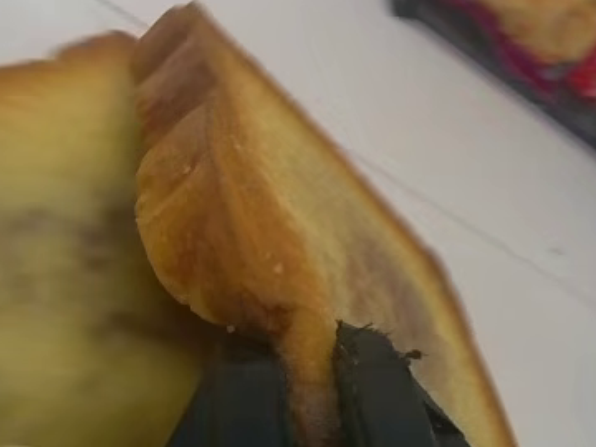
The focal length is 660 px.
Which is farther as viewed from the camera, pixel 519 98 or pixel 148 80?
pixel 519 98

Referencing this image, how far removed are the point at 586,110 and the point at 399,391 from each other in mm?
509

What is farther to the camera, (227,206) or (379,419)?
(227,206)

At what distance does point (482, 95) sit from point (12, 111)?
352 millimetres

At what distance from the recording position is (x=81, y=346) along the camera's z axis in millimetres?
100

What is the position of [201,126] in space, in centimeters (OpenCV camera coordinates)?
(-1.7, -1.7, 11.6)

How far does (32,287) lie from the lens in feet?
0.340

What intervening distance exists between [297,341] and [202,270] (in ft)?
0.067

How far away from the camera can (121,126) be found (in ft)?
0.447

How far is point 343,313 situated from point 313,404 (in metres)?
0.028

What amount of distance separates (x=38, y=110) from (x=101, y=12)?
112mm

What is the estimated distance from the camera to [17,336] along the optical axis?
97 mm

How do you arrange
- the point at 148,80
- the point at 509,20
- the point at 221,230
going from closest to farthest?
the point at 221,230 → the point at 148,80 → the point at 509,20

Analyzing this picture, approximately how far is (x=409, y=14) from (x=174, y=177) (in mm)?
327

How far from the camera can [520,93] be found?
46.9 centimetres

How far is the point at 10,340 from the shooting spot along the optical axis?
0.315ft

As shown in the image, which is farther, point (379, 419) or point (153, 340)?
point (153, 340)

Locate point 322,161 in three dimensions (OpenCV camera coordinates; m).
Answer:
(0.005, -0.012, 0.136)

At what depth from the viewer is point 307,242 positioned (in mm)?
105

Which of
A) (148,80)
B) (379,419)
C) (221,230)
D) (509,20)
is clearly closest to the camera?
(379,419)

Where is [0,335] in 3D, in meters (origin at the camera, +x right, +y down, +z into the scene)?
(-0.046, 0.017, 0.096)

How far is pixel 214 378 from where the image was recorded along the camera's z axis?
3.05 inches

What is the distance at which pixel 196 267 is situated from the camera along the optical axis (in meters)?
0.098
